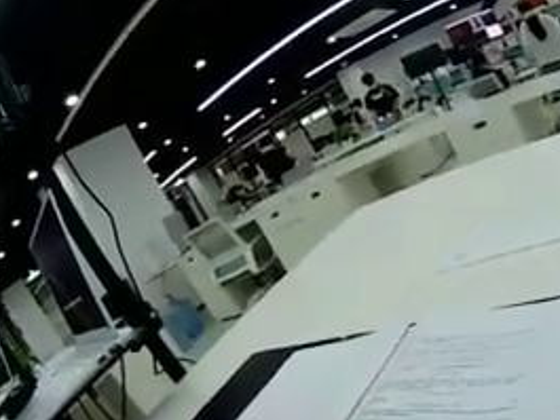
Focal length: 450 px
Depth reading at the spot at pixel (349, 347)?
(A) 46.3 cm (B) 210.6 cm (C) 98.8 cm
A
Depth reading at the spot at pixel (529, 34)?
(A) 376.5 cm (B) 770.4 cm
A
Depth reading at the spot at pixel (512, 43)?
(A) 286.8 cm (B) 441.9 cm
B
